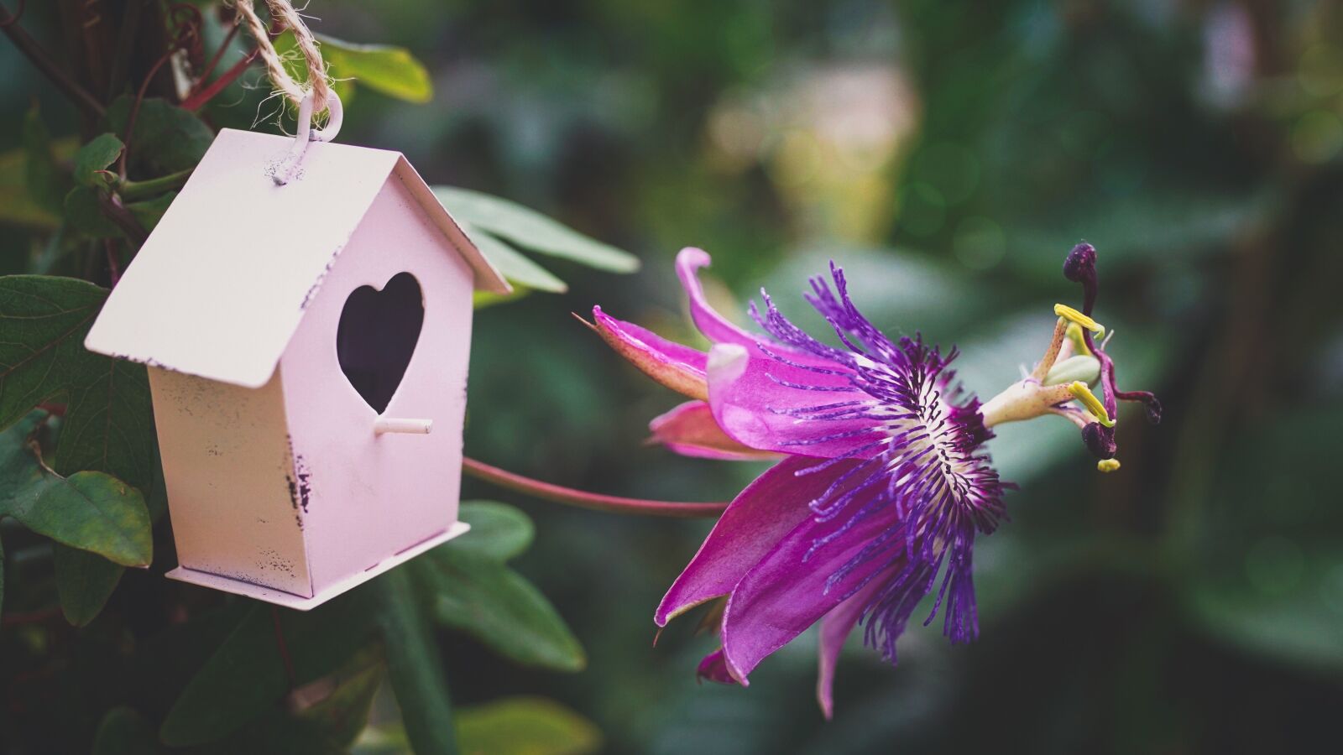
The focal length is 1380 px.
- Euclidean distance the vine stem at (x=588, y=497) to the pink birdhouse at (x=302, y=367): 0.063 m
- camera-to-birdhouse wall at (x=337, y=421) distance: 0.233 m
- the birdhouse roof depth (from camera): 0.221 m
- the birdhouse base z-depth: 0.231 m
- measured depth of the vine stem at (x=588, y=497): 0.261 m
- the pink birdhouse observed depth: 0.223 m
